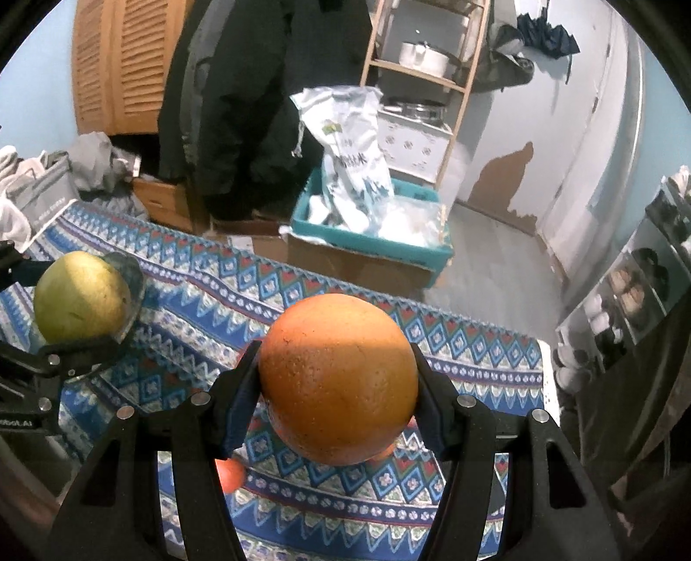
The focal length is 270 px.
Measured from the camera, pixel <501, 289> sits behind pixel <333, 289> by 70.2 cm.
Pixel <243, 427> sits 7.4 cm from the camera.
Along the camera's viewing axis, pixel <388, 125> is 64.3 cm out.
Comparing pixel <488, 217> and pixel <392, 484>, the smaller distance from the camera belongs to pixel <392, 484>.
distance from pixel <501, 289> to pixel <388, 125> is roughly 87.6 cm
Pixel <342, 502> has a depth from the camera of 21.2 cm.
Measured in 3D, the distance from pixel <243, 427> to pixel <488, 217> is 184.2 cm.
